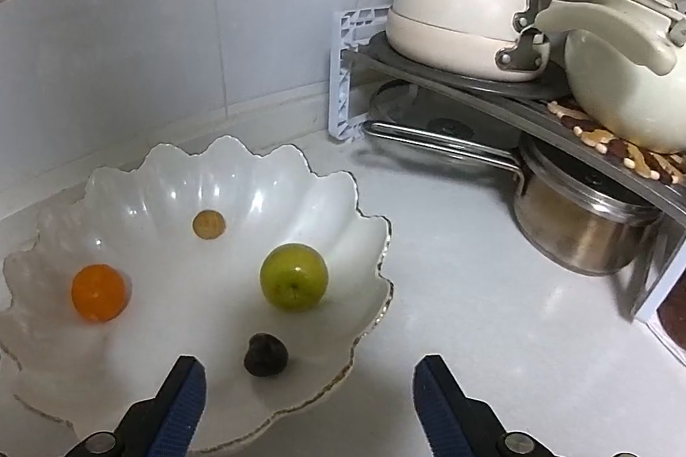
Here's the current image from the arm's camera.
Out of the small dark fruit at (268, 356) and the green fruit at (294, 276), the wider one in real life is the green fruit.
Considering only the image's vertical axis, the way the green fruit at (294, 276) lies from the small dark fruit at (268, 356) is up.
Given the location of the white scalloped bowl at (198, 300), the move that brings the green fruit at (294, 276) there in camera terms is 0.076 m left, 0.021 m down and 0.036 m forward.
